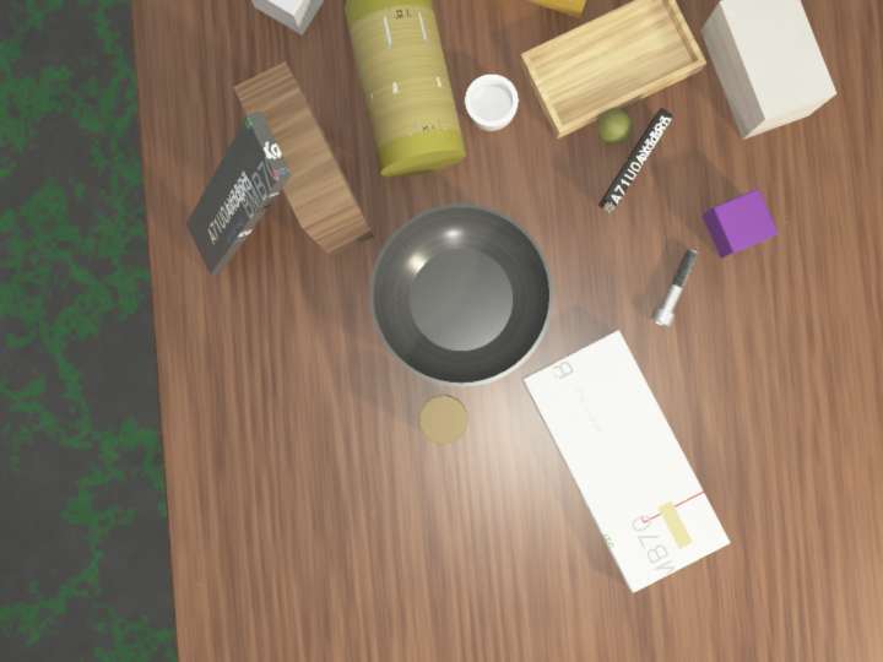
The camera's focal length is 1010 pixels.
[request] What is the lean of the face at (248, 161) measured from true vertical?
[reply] 29°
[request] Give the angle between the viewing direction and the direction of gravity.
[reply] 3°
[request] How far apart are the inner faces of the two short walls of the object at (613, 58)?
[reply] 11 centimetres
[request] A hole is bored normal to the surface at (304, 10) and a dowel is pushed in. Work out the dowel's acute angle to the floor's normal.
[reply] 89°
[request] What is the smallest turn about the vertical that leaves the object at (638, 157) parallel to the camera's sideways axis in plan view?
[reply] 57°
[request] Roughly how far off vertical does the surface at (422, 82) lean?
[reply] 69°
